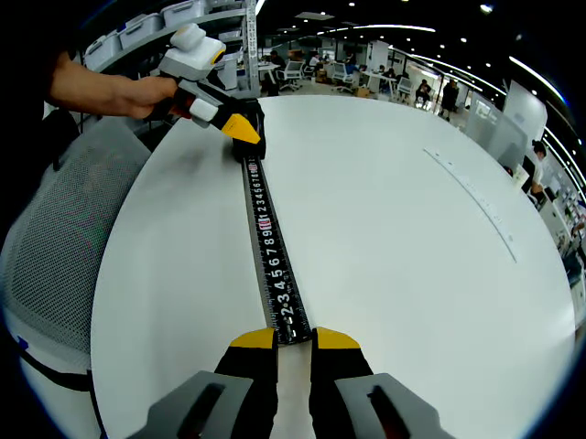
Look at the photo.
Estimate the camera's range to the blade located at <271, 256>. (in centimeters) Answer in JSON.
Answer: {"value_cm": 15.0}
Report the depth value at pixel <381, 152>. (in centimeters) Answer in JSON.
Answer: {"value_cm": 28.8}
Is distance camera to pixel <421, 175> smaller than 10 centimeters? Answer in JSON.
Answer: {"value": false}
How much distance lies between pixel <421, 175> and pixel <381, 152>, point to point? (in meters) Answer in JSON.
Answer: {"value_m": 0.079}
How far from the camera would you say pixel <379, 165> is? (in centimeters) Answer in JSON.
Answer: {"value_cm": 25.9}
